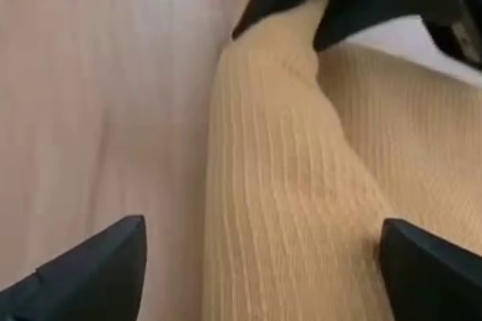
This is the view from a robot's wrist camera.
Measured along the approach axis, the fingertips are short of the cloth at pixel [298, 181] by 1.5 cm.
